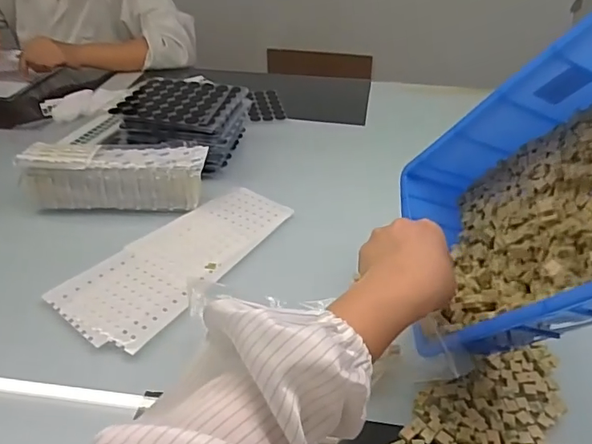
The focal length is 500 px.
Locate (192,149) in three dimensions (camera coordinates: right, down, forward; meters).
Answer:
(-0.138, -0.097, 0.668)

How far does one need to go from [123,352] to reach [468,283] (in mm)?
335

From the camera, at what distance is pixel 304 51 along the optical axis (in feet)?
7.441

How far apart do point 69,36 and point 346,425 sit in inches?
48.67

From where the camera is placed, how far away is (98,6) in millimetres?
1179

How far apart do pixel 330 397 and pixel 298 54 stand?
2179 mm

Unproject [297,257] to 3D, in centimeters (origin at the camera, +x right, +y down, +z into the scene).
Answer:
(0.1, 4.2, 58.4)

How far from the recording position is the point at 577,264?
0.394 metres

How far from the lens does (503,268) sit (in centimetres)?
44.3

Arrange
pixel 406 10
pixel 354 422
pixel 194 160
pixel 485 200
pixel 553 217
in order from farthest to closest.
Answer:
pixel 406 10, pixel 194 160, pixel 485 200, pixel 553 217, pixel 354 422

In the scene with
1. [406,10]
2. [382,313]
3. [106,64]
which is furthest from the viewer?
[406,10]

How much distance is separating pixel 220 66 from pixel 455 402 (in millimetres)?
2021

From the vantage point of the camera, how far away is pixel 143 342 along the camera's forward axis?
0.500 meters

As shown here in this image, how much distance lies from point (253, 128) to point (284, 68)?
4.730 ft

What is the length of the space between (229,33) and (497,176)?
190.1 cm

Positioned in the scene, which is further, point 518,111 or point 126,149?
point 126,149

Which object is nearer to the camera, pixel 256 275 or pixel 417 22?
pixel 256 275

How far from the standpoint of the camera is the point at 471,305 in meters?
0.416

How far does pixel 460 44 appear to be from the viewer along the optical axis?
6.955ft

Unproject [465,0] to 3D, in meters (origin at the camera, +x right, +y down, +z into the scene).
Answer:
(0.682, -0.891, 2.016)

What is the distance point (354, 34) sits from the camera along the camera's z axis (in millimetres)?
2230

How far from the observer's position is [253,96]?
3.243 ft

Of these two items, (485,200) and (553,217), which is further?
(485,200)
